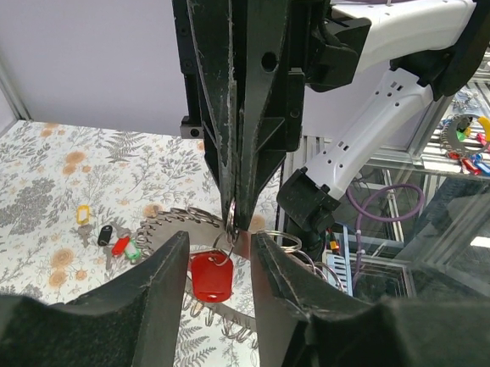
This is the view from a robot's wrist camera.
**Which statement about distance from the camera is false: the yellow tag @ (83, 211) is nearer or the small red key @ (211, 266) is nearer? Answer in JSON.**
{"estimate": "the yellow tag is nearer"}

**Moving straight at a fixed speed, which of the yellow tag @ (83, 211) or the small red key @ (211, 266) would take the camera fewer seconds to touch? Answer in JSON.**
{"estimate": "the small red key"}

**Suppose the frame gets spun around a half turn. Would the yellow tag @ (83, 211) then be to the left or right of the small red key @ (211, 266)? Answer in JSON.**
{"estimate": "right"}

